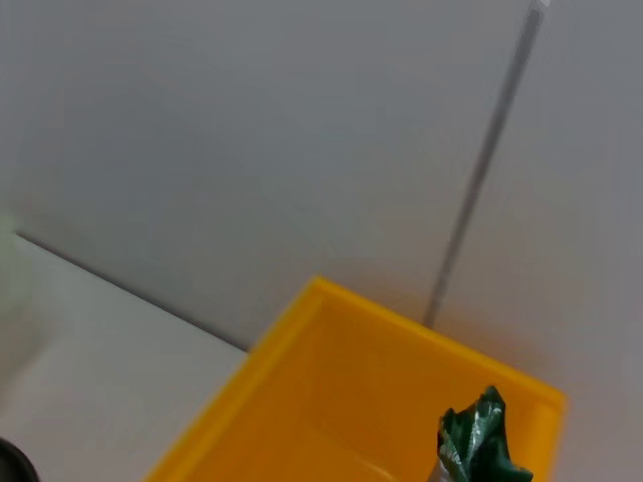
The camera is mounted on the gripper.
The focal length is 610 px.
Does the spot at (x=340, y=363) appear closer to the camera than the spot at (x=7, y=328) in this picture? Yes.
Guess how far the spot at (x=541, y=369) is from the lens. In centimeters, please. The spot at (x=541, y=369) has a depth from the camera of 32.8 cm.
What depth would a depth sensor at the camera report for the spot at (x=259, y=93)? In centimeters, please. The camera sees the spot at (x=259, y=93) at a depth of 31.3 cm.
